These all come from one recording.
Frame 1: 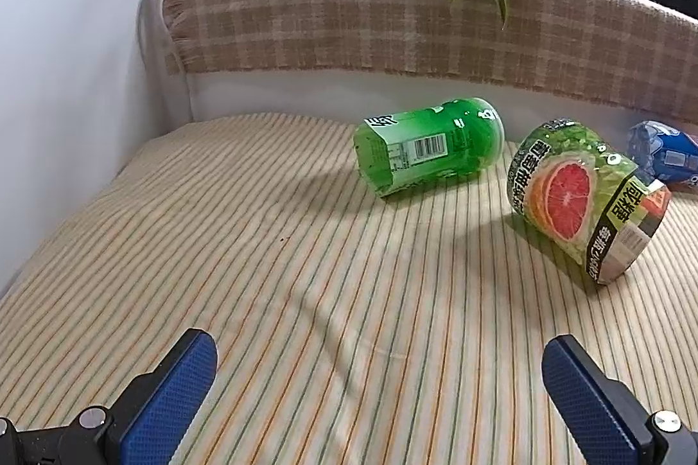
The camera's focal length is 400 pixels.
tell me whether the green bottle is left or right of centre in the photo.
right
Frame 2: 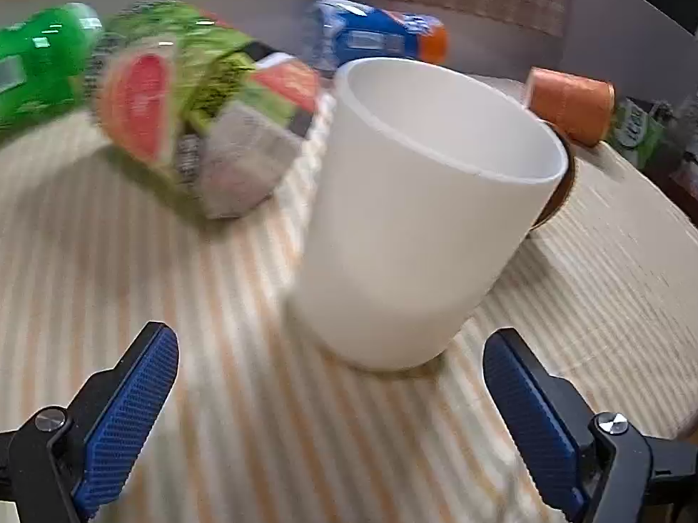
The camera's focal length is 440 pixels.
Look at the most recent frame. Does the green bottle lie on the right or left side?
left
